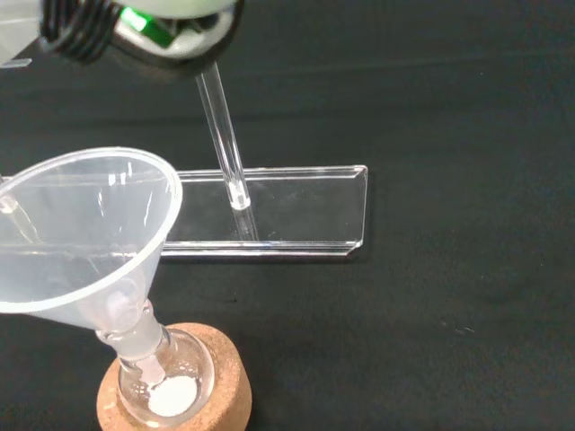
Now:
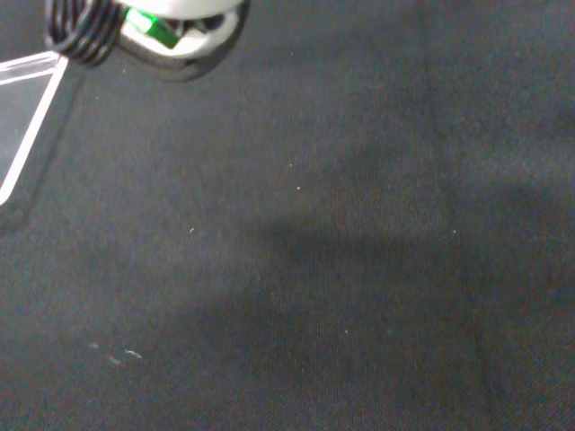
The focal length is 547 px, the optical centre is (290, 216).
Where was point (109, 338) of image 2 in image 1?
[452, 321]
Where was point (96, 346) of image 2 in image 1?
[445, 324]
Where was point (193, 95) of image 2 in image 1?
[461, 207]
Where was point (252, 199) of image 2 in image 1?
[518, 267]
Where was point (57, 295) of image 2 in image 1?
[410, 297]
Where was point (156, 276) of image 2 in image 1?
[470, 296]
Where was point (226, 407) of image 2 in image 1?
[532, 358]
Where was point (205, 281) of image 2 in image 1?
[501, 302]
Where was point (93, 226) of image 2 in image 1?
[420, 266]
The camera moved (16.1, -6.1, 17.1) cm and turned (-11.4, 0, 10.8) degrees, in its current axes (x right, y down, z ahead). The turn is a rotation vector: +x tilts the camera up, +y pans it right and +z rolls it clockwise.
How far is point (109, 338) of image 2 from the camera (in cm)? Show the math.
In image 1: (452, 321)
Lens distortion: small
Corrected for the turn = (452, 321) rotated by (11.4, 0, -10.8) degrees = (456, 180)
Parallax in x = 456 - 109 = 347 px
Pixels from centre = 456 - 290 = 166 px
Depth = (focal length * move right - pixels from centre * move ahead) / parallax = (547 * 16.1 - 166 * 17.1) / 347 = (8806.7 - 2838.6) / 347 = 5968.1 / 347 = 17.2 cm
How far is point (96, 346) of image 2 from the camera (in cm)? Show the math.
In image 1: (445, 324)
Lens distortion: small
Corrected for the turn = (445, 324) rotated by (11.4, 0, -10.8) degrees = (450, 184)
Parallax in x = 450 - 96 = 354 px
Pixels from centre = 450 - 290 = 160 px
Depth = (focal length * move right - pixels from centre * move ahead) / parallax = (547 * 16.1 - 160 * 17.1) / 354 = (8806.7 - 2736) / 354 = 6070.7 / 354 = 17.1 cm
